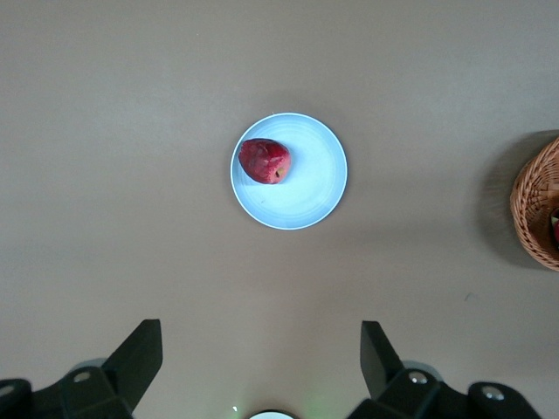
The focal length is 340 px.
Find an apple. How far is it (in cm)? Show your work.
Pixel: (265, 159)
Edges: (239, 161), (290, 161)
Apparent size = 290 - 239 = 51 px
Physical size ≈ 8.0 cm
Depth = focal length * physical size / apparent size = 340 * 8.0 / 51 = 53.3 cm
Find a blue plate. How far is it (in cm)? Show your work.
Pixel: (293, 204)
Edges: (231, 171), (347, 171)
Apparent size = 347 - 231 = 116 px
Physical size ≈ 19.8 cm
Depth = focal length * physical size / apparent size = 340 * 19.8 / 116 = 58.0 cm
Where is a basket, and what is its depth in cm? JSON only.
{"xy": [534, 196], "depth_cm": 57.8}
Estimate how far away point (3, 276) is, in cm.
66.0
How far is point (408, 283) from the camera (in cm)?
63.6
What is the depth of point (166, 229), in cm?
63.0
